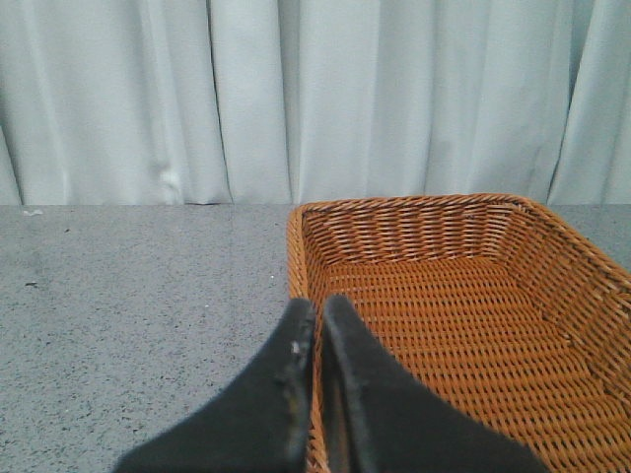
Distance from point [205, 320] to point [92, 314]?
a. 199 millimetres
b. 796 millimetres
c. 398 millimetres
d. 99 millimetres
d

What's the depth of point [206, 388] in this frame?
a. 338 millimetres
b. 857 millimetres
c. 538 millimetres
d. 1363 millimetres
a

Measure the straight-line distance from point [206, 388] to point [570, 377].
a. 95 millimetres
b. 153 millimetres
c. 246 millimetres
c

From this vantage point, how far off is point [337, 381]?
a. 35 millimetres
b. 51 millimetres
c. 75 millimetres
c

